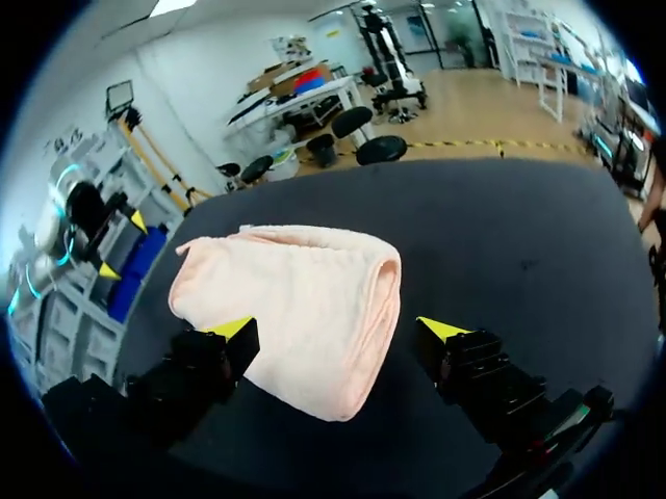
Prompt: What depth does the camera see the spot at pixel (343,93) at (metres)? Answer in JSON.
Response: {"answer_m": 1.30}

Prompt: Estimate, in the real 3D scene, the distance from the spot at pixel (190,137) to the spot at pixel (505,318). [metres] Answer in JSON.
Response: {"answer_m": 2.44}

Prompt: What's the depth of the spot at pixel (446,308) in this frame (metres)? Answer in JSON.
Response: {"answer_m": 0.18}

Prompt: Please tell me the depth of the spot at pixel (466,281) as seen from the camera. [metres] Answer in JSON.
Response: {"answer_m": 0.18}

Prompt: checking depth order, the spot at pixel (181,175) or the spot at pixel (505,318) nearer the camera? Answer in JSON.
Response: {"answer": "spot at pixel (505,318)"}

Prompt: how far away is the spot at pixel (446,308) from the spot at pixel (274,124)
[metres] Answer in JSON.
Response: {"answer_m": 2.77}

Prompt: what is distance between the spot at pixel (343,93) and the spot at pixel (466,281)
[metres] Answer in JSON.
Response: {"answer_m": 1.60}

